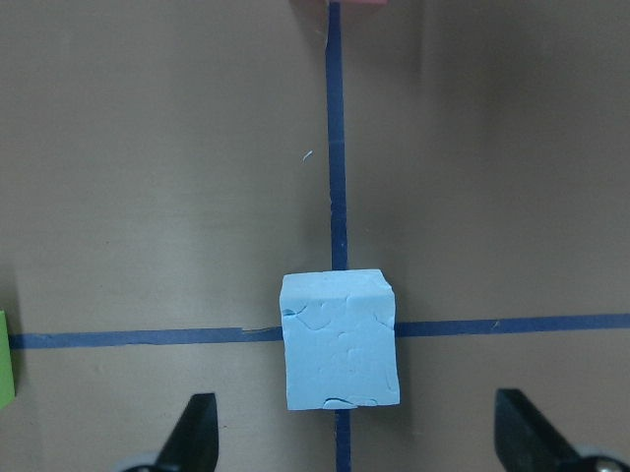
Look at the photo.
Query: Is the gripper's aim off the block at 338,312 by no more than 1 inch? Answer yes or no.
Result: Yes
Query: Would a 2 inches advance of the TCP along its approach vector fall short of the block at 338,312? Answer yes or no.
Result: Yes
